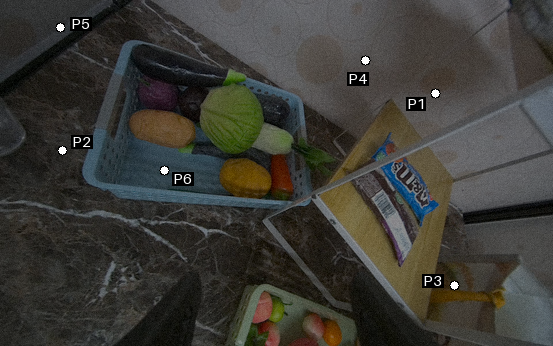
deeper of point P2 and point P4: point P4
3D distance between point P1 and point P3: 36.4 centimetres
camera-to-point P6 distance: 31.3 centimetres
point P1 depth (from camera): 42.5 centimetres
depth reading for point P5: 35.6 centimetres
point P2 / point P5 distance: 25.7 centimetres
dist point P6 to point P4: 44.7 centimetres
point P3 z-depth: 34.3 centimetres
